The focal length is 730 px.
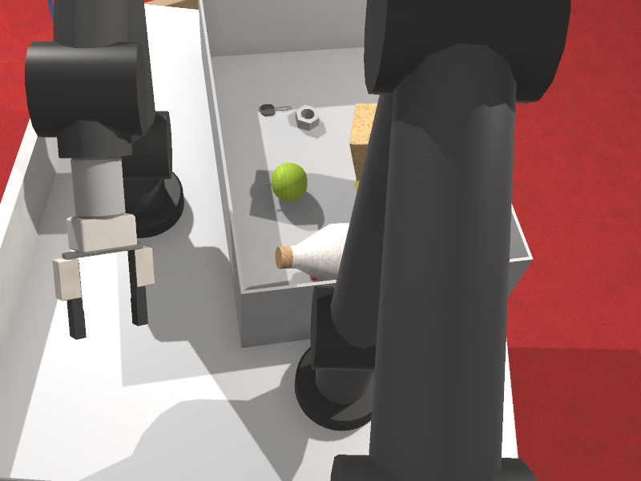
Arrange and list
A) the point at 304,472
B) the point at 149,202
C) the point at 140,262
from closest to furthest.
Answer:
1. the point at 140,262
2. the point at 304,472
3. the point at 149,202

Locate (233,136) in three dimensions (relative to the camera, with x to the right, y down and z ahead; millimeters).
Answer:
(-152, -182, 1279)

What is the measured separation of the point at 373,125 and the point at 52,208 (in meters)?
0.769

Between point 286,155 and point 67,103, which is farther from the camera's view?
point 286,155

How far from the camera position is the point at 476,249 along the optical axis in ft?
1.350

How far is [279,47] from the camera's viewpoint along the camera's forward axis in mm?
1388

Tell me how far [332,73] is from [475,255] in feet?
3.366

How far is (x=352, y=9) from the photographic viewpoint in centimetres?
134.1

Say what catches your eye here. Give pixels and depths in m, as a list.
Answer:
- nut (308, 113): 1.312 m
- key (272, 109): 1.316 m

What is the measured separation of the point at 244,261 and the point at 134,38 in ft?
1.257

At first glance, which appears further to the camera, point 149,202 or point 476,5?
point 149,202

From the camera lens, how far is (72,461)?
3.170 feet

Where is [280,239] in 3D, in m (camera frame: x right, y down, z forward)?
(-0.065, -0.002, 1.175)

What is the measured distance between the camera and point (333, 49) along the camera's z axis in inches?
55.77

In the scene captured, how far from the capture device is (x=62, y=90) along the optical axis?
0.729 meters

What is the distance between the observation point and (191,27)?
4.651 feet

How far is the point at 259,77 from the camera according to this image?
135.9 cm

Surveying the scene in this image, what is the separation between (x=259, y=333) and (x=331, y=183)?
1.068ft
